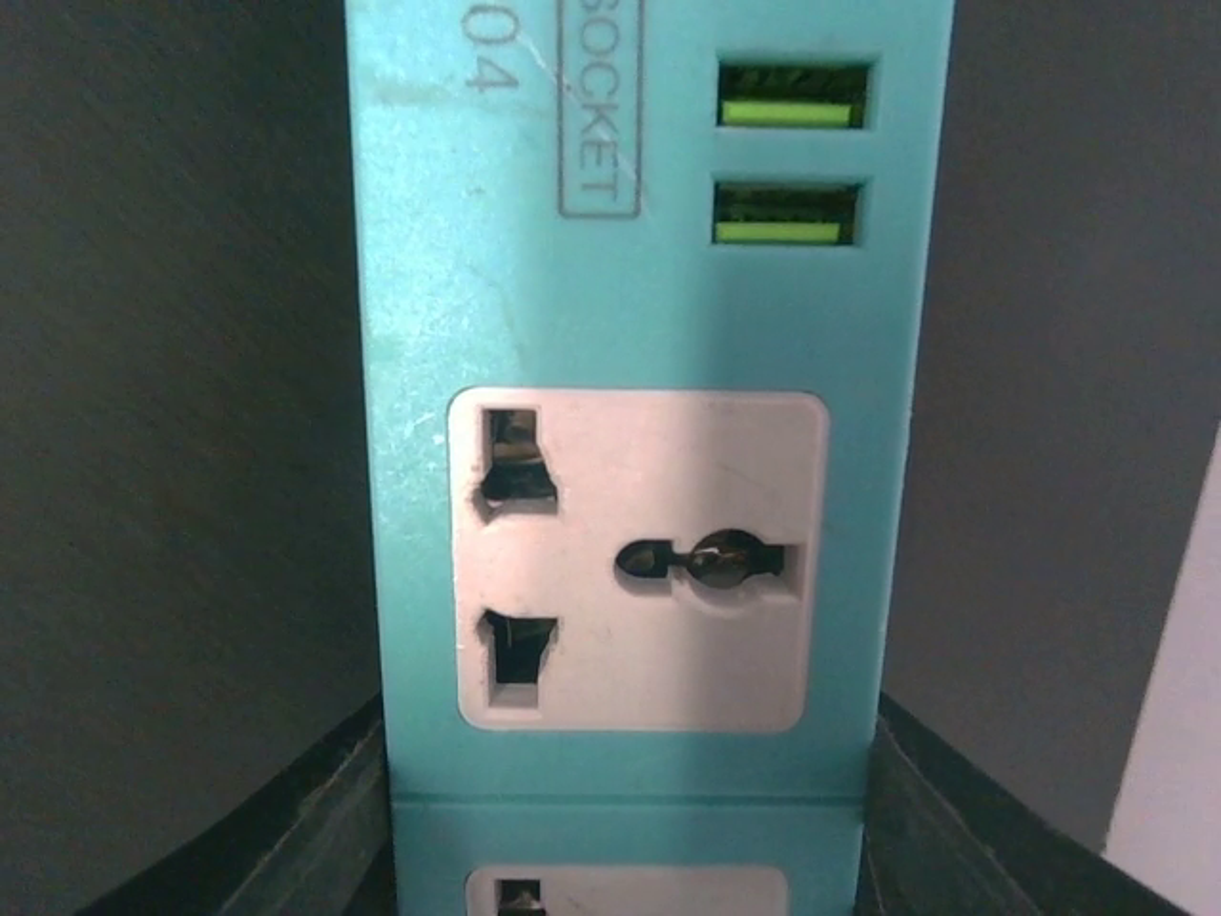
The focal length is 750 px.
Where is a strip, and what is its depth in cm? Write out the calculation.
Position in the image: (630, 287)
Edges: (369, 457), (905, 457)
Size in pixels = 905 - 369 = 536 px
Actual size ≈ 5.2 cm
Distance from the camera = focal length * actual size / size in pixels = 750 * 5.2 / 536 = 7.3 cm
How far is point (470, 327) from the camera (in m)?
0.07
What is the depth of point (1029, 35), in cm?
13.0
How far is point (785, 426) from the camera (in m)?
0.07
